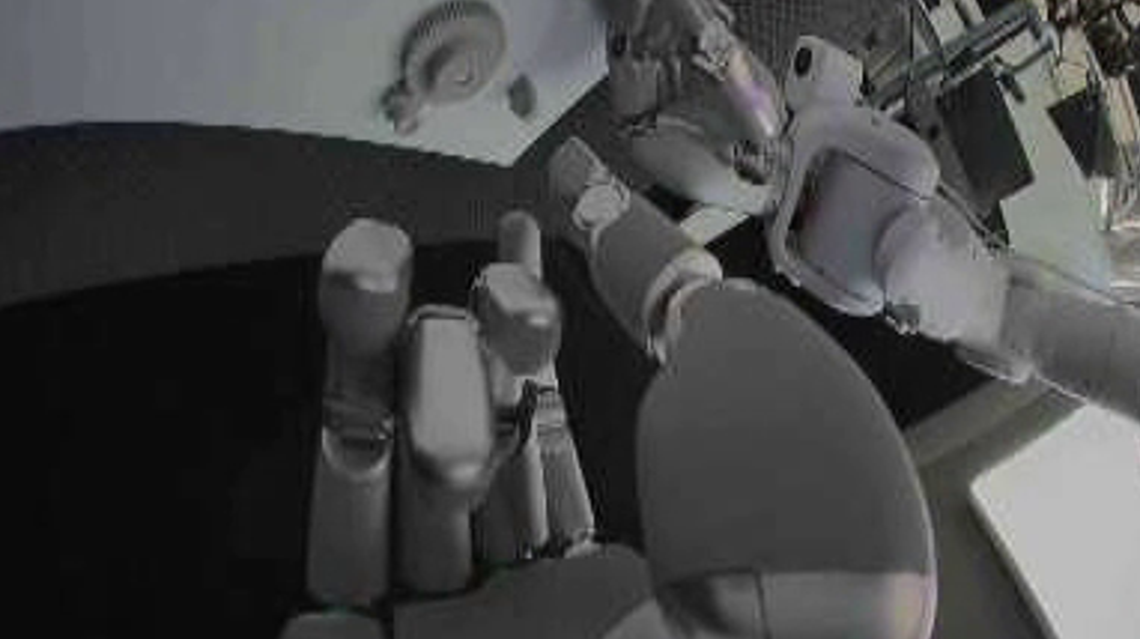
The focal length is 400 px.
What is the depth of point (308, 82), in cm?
16.0
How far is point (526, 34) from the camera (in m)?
0.228
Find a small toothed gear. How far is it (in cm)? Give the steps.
Location: (452, 52)
Opposite edges: (418, 20), (463, 101)
Span in the image = √((463 − 418)² + (101 − 20)²) = 93 px
Real span ≈ 4.5 cm
Distance from the camera = focal length × real span / span in the image = 400 × 4.5 / 93 = 19.4 cm
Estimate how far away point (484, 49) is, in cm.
19.7
